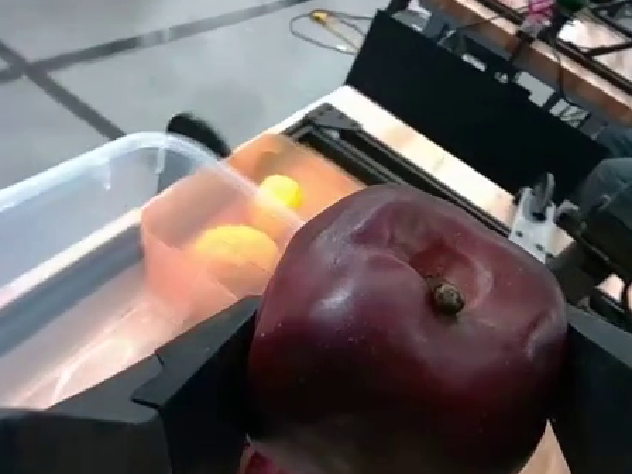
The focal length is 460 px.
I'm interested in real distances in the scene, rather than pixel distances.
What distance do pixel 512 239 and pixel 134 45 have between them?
2044 millimetres

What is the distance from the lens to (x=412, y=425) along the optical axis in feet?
0.240

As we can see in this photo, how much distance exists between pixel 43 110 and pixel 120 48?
545 millimetres

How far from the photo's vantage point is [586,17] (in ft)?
5.672

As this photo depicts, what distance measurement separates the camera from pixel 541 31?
4.374 ft

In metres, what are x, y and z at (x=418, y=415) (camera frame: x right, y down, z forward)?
(0.017, 0.029, 0.073)

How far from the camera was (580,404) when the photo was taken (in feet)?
0.260

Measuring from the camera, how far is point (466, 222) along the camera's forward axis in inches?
3.68

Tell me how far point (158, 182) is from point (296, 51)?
8.077 ft

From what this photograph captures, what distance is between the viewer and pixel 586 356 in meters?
0.077

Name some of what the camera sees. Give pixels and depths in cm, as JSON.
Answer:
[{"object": "dark red onion", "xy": [406, 337], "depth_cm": 7.4}]

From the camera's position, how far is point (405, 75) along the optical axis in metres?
1.483

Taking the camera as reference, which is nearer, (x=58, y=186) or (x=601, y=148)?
(x=58, y=186)

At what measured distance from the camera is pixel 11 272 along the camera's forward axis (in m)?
0.248

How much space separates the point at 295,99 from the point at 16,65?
3.602 ft

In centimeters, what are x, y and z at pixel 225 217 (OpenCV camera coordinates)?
(-5.7, -1.2, 29.8)

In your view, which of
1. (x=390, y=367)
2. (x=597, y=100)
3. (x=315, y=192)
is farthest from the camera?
(x=597, y=100)

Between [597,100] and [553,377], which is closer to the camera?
[553,377]
